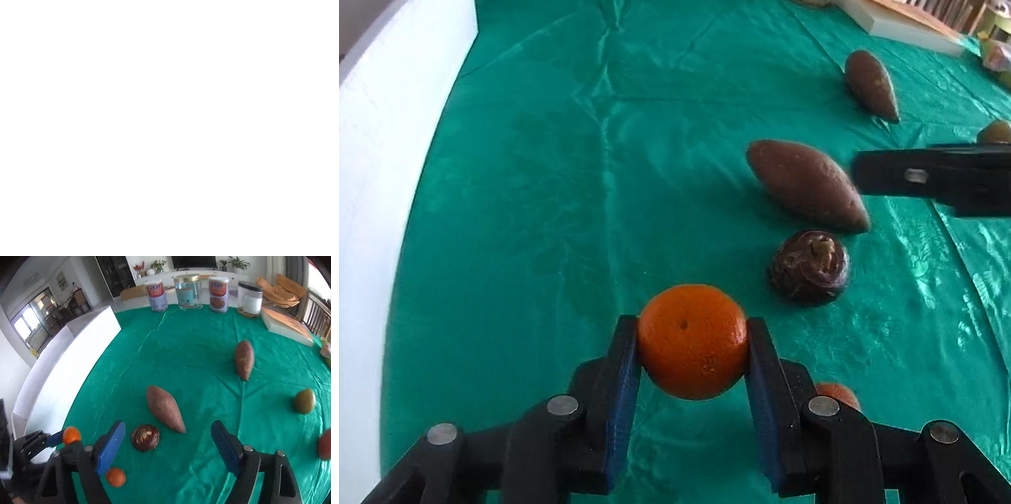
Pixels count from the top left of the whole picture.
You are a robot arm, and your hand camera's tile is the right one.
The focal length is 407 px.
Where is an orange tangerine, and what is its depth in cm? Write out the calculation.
Location: (693, 342)
Edges: (639, 344), (747, 340)
Apparent size = sqrt((747 - 639)**2 + (344 - 340)**2) = 108 px
Actual size ~ 3.0 cm
Depth = focal length * actual size / apparent size = 407 * 3.0 / 108 = 11.3 cm
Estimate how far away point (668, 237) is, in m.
0.221
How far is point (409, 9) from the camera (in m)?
0.173
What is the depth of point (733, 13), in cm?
42.3
